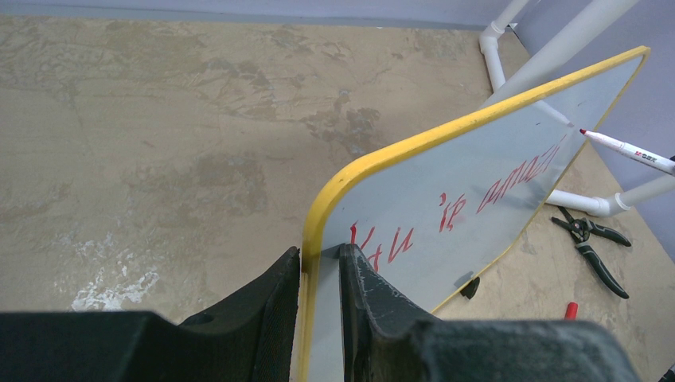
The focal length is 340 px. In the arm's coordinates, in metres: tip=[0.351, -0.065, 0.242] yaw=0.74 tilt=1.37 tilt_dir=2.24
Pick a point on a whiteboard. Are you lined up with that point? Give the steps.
Whiteboard: at (435, 202)
Going straight down, the gripper lands at: (324, 250)
Error right in the picture ≈ 0.063 m
Error up in the picture ≈ 0.037 m
Picture right, in the arm's axes = (cos(yaw), sin(yaw)) = (cos(0.74), sin(0.74)) = (0.738, 0.674)
Picture up, in the arm's axes = (-sin(yaw), cos(yaw)) = (-0.674, 0.738)
Move = error right × picture right + error up × picture up = 0.063 × (0.738, 0.674) + 0.037 × (-0.674, 0.738) = (0.022, 0.070) m
New position = tip + move = (0.351, -0.065) + (0.022, 0.070) = (0.373, 0.005) m
Length of the move = √(0.022² + 0.070²) = 0.073 m
Lined up (within 0.02 m)? 0.073 ≥ 0.02, so no
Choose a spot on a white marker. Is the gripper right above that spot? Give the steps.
White marker: at (654, 161)
Going straight down, the gripper lands at: (324, 250)
Error right in the picture ≈ 0.267 m
Error up in the picture ≈ 0.104 m
Picture right, in the arm's axes = (cos(yaw), sin(yaw)) = (cos(0.74), sin(0.74)) = (0.738, 0.674)
Picture up, in the arm's axes = (-sin(yaw), cos(yaw)) = (-0.674, 0.738)
Move = error right × picture right + error up × picture up = 0.267 × (0.738, 0.674) + 0.104 × (-0.674, 0.738) = (0.127, 0.257) m
New position = tip + move = (0.351, -0.065) + (0.127, 0.257) = (0.478, 0.192) m
Length of the move = √(0.127² + 0.257²) = 0.287 m
Lined up (within 0.02 m)? 0.287 ≥ 0.02, so no
